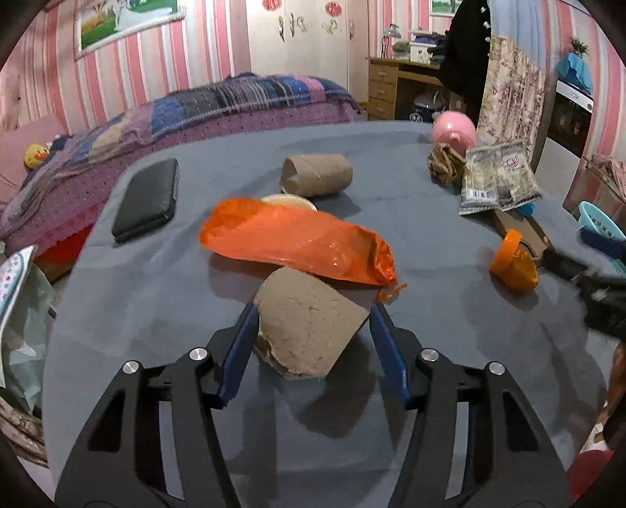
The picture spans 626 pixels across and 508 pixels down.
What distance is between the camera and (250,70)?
186.3 centimetres

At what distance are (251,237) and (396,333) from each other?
0.12 m

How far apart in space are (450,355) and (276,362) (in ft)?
0.33

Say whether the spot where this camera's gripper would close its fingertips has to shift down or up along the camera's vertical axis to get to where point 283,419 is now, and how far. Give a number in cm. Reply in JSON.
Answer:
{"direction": "down", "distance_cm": 5.2}

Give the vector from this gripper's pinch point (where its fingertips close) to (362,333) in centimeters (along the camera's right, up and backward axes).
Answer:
(2.9, -1.5, -0.3)

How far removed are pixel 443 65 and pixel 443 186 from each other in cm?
186.9

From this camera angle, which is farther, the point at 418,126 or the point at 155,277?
the point at 418,126

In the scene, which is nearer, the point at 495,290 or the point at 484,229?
the point at 495,290

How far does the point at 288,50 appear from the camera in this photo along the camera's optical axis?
1885 mm

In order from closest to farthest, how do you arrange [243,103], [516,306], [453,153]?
1. [516,306]
2. [453,153]
3. [243,103]

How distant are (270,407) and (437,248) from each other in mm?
168

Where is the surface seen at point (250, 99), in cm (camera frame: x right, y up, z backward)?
(-27.5, 66.3, -90.4)

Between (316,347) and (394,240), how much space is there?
0.395ft

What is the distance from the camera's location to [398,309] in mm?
143

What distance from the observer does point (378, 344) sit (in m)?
0.10

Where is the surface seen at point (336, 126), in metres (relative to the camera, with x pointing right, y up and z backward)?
(0.040, 0.209, -0.378)

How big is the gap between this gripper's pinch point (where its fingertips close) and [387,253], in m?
0.07

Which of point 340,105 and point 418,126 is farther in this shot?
point 340,105

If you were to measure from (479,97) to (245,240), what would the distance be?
72.49 inches

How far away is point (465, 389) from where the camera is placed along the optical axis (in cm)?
5.8

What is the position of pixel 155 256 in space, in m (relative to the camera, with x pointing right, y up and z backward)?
(-0.137, -0.007, -0.179)

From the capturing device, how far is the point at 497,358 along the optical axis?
0.358 ft

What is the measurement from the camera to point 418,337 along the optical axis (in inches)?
5.05

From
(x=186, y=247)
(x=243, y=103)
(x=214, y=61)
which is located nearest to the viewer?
(x=186, y=247)

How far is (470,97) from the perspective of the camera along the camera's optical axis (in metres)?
1.19

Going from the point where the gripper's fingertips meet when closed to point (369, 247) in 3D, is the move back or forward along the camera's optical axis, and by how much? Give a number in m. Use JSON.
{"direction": "forward", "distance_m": 0.026}

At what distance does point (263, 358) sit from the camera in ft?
0.38
